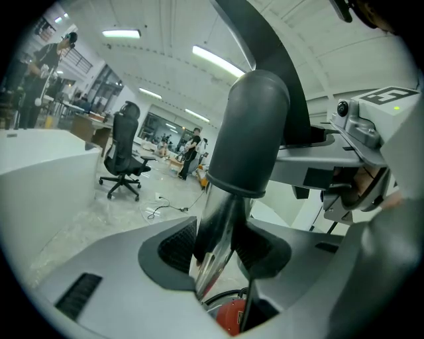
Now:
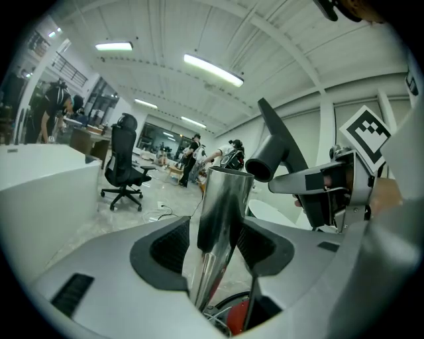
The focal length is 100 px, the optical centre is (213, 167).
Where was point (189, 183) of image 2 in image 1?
[188, 177]
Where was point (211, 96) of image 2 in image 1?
[217, 91]
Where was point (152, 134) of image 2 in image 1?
[155, 124]
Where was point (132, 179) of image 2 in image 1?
[131, 168]
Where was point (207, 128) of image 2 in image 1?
[211, 123]
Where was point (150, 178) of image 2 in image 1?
[149, 169]
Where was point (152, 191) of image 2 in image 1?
[151, 181]
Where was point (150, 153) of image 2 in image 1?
[151, 144]
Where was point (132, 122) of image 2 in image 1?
[135, 111]
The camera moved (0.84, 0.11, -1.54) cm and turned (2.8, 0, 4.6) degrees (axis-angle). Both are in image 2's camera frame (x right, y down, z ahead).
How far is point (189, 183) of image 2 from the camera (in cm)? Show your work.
Same point in image 1: (188, 177)
Lens distortion: small
Without the rotation = (188, 177) rotated by (-2.8, 0, -4.6) degrees = (189, 184)
Parallax in y = 184 - 183 = 1 px, too small to triangulate
Depth ~ 355.4 cm
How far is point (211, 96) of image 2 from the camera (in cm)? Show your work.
Same point in image 1: (217, 91)
Lens distortion: too large to triangulate
Depth ~ 274.9 cm
